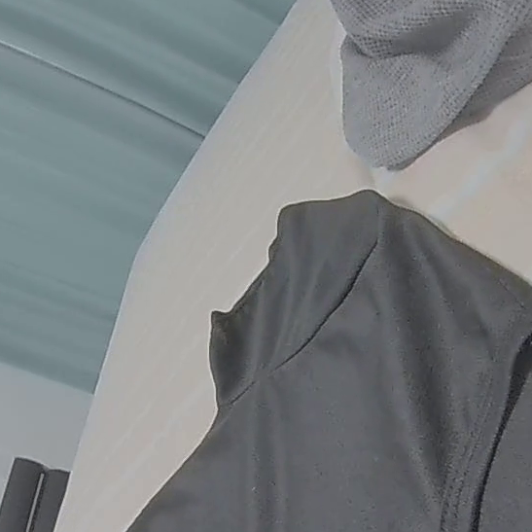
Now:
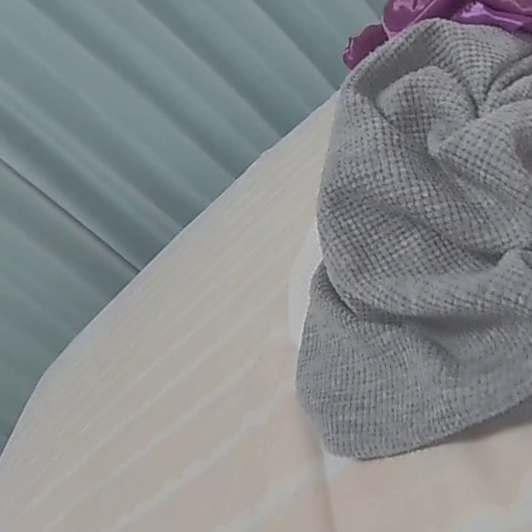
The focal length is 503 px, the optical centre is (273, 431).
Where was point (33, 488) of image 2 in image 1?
[150, 330]
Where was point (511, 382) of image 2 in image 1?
[479, 57]
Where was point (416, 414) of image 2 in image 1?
[428, 111]
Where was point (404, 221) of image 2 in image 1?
out of view
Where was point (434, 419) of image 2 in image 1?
[438, 108]
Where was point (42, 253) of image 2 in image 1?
[112, 143]
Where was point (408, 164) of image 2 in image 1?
out of view
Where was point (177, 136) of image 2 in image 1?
out of view
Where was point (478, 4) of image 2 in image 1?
out of view
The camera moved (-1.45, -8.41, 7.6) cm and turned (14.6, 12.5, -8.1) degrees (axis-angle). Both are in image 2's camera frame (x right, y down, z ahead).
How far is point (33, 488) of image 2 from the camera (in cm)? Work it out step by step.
In image 1: (150, 330)
Lens distortion: too large to triangulate
Depth by eye ≈ 67.1 cm
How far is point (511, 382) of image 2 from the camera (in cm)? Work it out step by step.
In image 1: (479, 57)
Lens distortion: too large to triangulate
Depth by eye ≈ 15.6 cm
